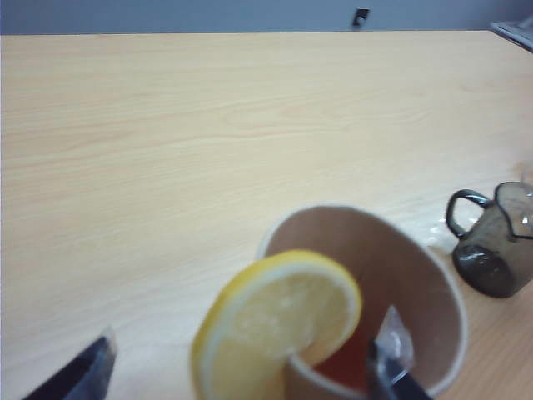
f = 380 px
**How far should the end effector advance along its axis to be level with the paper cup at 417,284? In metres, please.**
0.049 m

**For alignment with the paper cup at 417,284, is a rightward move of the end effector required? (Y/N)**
Y

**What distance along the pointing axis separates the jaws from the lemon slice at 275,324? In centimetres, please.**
1.0 cm

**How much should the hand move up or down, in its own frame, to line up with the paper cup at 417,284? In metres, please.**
down 0.021 m

